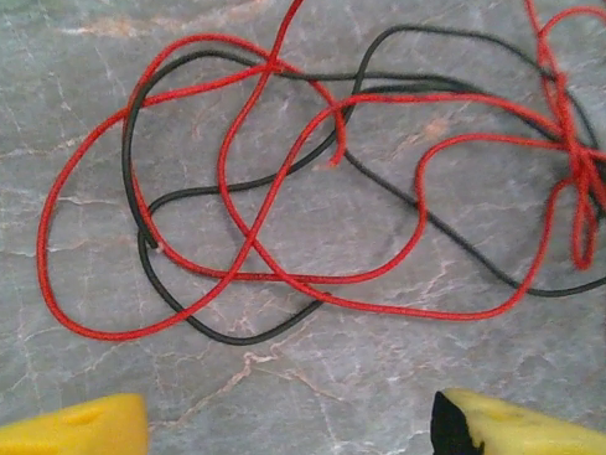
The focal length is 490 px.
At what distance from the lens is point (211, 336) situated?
19.9 centimetres

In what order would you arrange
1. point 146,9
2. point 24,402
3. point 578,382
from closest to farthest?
point 24,402 → point 146,9 → point 578,382

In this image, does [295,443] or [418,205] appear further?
[418,205]

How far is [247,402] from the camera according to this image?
0.659 feet

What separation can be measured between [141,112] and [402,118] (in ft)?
0.425

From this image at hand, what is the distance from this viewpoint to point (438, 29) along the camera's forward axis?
0.274 meters

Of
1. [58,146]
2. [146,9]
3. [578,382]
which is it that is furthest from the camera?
[578,382]

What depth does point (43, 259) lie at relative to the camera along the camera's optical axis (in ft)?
0.622

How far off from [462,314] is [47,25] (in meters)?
0.228

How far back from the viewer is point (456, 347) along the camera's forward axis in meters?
0.234

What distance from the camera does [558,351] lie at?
250 millimetres

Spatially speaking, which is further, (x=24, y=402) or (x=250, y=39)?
(x=250, y=39)

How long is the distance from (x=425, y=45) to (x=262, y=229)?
5.57 inches

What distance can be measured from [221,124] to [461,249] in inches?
5.24

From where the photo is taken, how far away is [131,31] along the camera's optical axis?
0.224 m

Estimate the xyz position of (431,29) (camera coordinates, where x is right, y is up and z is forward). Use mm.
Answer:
(71, 109, 272)

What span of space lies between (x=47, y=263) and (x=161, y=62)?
10.4cm

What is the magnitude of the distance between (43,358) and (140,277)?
48 mm

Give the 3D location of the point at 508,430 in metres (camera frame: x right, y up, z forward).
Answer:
(0.031, -0.030, 0.073)

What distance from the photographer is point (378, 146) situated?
0.811 feet

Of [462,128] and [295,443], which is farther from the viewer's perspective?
[462,128]

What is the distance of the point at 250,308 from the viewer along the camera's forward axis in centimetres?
21.0

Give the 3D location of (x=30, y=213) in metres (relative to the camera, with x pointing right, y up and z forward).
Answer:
(-0.111, 0.006, 0.193)
